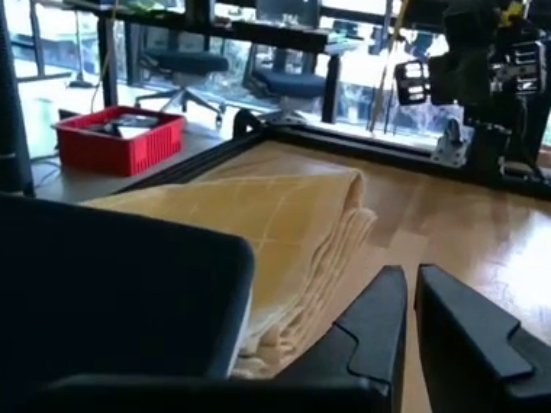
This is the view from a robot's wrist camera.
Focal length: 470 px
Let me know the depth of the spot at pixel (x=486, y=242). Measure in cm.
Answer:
54.0cm.
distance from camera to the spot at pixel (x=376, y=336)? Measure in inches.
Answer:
2.7in.
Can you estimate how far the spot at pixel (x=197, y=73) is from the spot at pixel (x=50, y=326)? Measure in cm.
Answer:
324.5cm.
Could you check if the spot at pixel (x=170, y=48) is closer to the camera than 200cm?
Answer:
No.
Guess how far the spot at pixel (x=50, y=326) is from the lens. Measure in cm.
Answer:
26.5cm.
